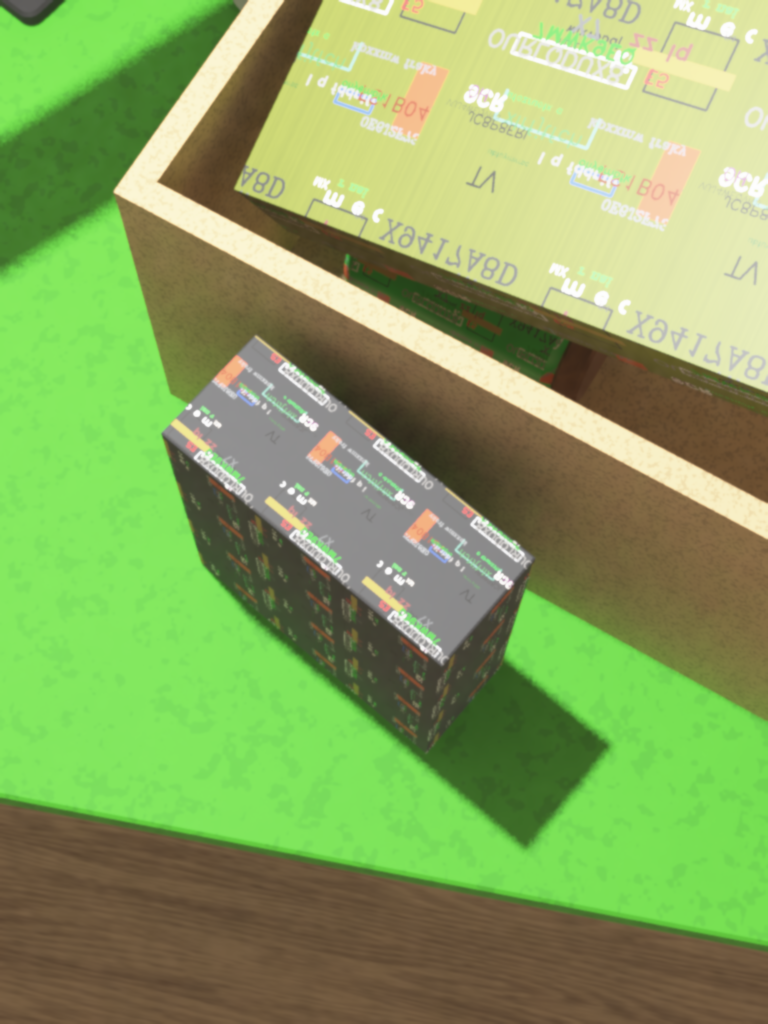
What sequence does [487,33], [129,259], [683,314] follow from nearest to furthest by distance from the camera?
[683,314] < [487,33] < [129,259]

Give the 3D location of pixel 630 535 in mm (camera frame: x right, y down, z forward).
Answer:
(108, 10, 749)

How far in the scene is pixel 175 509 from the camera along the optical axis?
90.8 centimetres

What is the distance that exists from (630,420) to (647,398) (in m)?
0.016

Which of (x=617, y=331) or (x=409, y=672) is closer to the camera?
(x=617, y=331)

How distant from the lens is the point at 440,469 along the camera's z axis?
805mm

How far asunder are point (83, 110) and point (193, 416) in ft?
1.107

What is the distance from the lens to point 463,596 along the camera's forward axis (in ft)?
2.289

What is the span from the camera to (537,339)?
863 millimetres

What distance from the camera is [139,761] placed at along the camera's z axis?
2.836 feet

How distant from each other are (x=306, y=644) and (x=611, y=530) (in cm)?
18.6

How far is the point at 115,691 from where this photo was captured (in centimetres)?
87.6

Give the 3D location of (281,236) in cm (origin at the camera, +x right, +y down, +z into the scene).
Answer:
(-5.5, -14.9, 92.5)

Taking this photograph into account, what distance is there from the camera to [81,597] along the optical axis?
2.926 ft

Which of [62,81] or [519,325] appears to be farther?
[62,81]

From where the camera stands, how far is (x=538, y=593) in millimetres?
891

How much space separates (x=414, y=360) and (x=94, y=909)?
957mm
